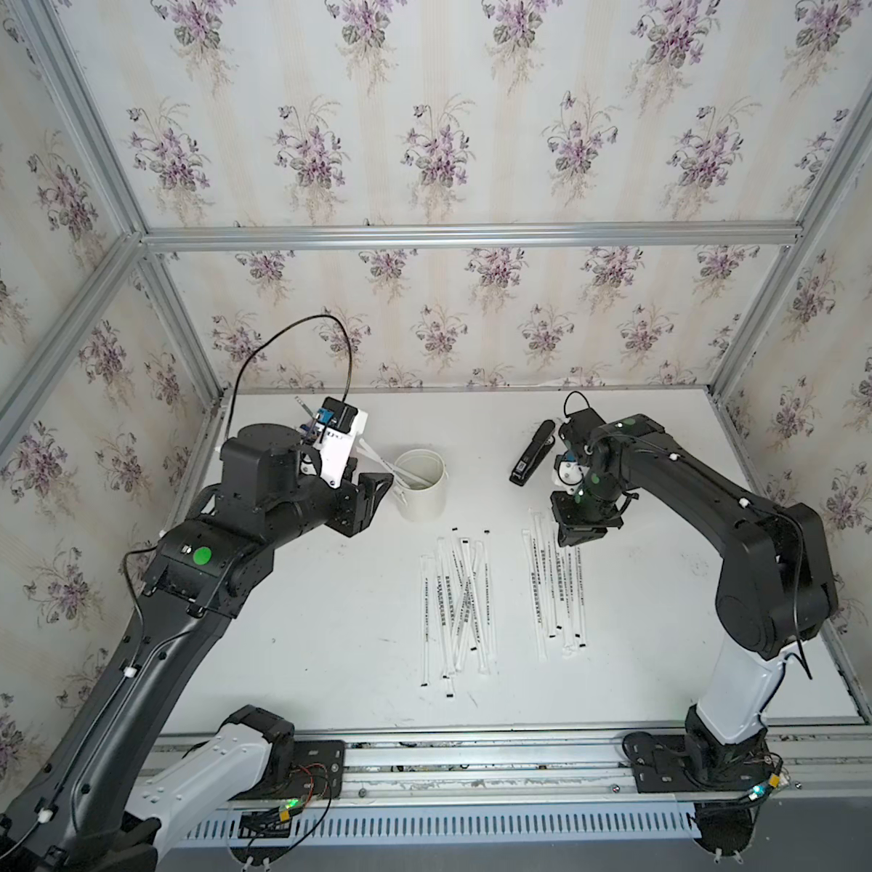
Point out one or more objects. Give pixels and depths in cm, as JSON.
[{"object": "twelfth wrapped straw", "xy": [439, 540], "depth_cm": 98.6}, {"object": "eleventh wrapped straw", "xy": [487, 556], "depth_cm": 95.7}, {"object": "aluminium mounting rail", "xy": [846, 769], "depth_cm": 75.1}, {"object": "black stapler", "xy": [538, 448], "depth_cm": 108.7}]
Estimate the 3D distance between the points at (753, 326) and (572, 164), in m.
0.530
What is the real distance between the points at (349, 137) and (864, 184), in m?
0.841
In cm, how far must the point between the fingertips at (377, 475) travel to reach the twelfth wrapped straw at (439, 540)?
34.4
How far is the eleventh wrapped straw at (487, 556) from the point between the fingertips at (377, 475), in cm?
35.9
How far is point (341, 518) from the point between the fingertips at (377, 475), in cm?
10.1
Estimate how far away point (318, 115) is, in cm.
84.1
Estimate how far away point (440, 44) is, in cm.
77.8
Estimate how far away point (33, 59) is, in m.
0.729
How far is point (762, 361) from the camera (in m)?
1.145
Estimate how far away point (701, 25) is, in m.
0.763
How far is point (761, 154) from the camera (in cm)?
89.4
